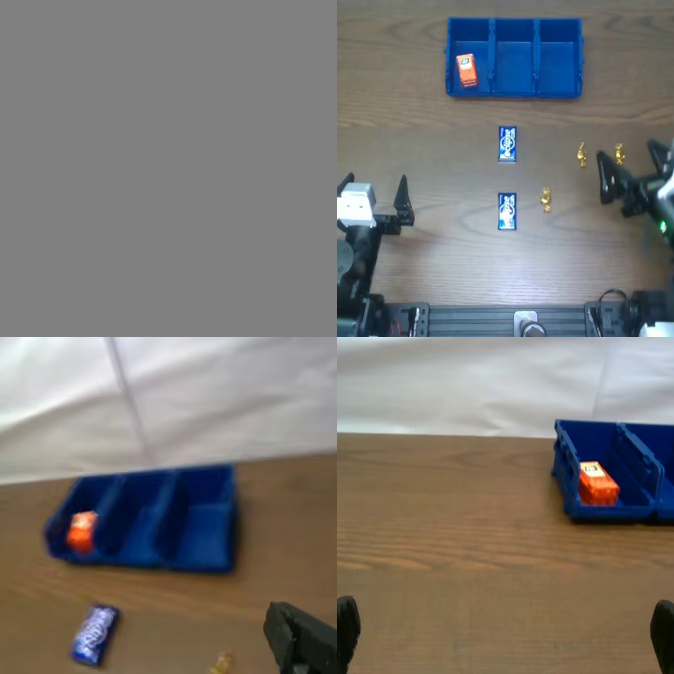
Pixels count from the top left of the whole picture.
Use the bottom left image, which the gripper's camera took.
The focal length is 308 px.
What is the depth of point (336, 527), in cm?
41.9
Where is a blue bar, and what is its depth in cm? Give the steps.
Pixel: (96, 632)
Edge pixels: (80, 628), (110, 640)
Apparent span = sqrt((110 - 80)^2 + (640 - 628)^2) = 32 px
Actual span: about 4.2 cm
Distance from the camera = focal length * actual span / apparent span = 308 * 4.2 / 32 = 40.4 cm
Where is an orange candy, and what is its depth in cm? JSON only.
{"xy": [82, 532], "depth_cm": 52.5}
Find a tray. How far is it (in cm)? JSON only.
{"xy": [184, 557], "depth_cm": 46.2}
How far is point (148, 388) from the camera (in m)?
0.56
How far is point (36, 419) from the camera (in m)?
0.69
